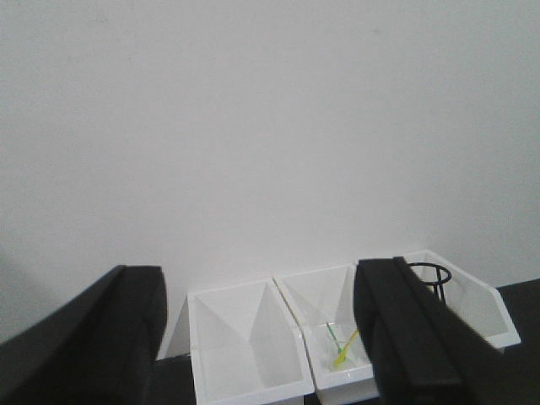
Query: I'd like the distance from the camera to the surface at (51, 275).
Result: approximately 679 millimeters
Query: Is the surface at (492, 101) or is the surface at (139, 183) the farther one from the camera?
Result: the surface at (492, 101)
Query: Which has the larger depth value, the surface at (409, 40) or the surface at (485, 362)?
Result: the surface at (409, 40)
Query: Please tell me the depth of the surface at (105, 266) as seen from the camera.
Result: approximately 691 millimeters
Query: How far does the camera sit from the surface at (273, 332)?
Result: approximately 671 millimeters
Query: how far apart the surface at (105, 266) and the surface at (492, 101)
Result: approximately 760 millimeters
